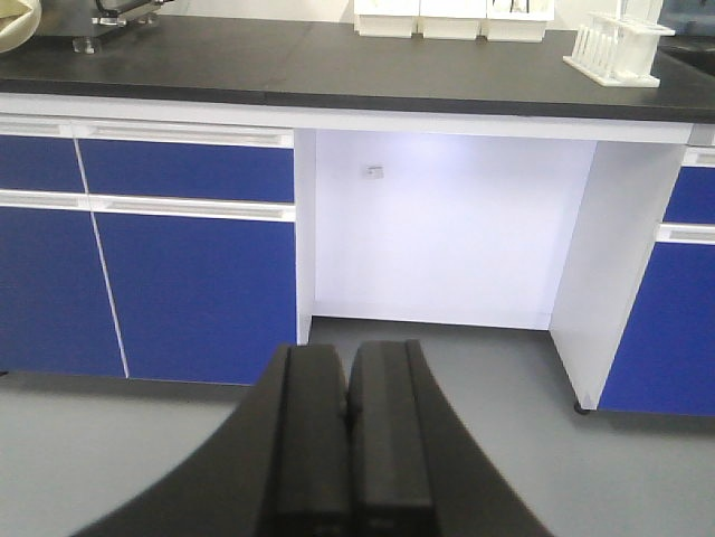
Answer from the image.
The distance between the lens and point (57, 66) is 100.8 cm.
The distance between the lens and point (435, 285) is 148.6 cm.
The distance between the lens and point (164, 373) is 123.9 cm.
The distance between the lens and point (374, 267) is 147.3 cm.
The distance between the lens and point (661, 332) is 109.1 cm.
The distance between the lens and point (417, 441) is 8.3 cm.
